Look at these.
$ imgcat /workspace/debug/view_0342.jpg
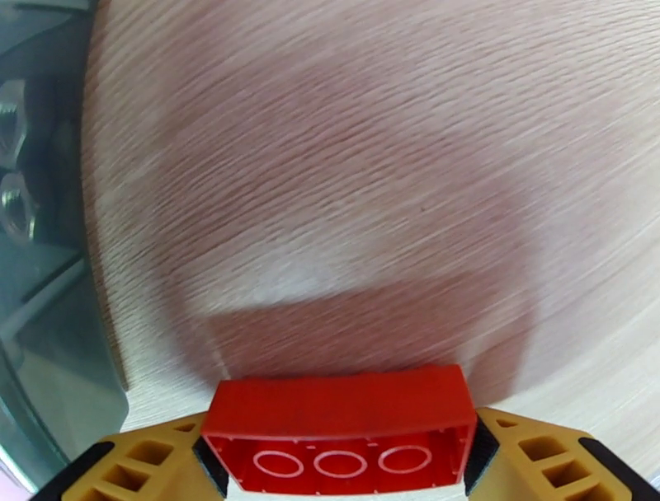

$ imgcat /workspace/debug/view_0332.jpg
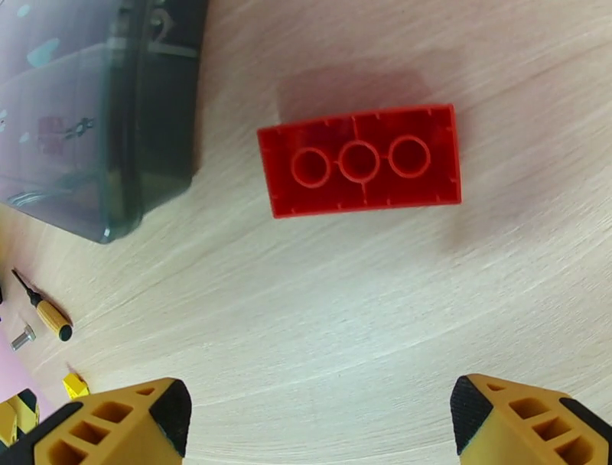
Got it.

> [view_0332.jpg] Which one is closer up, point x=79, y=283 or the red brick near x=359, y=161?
the red brick near x=359, y=161
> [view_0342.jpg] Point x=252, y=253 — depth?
7.5 centimeters
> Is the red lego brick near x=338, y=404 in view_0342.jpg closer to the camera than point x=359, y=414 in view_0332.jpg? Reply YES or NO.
YES
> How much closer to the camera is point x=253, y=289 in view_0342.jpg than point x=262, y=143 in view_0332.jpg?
2.2 centimeters
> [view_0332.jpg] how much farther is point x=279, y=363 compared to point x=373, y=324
2.5 centimeters
